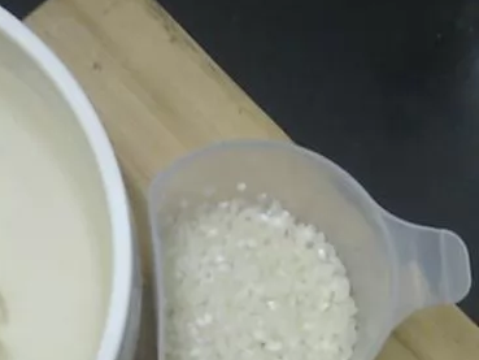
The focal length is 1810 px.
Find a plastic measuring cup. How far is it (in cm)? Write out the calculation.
Pixel: (357, 241)
Opposite edges: (157, 300), (453, 233)
Size in pixels = √((453 − 157)² + (300 − 233)²) = 303 px
True size ≈ 8.0 cm
Distance = focal length × true size ÷ size in pixels = 1810 × 8.0 ÷ 303 = 47.8 cm
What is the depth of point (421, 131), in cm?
59.6
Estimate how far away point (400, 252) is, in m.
0.471
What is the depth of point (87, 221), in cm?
42.2
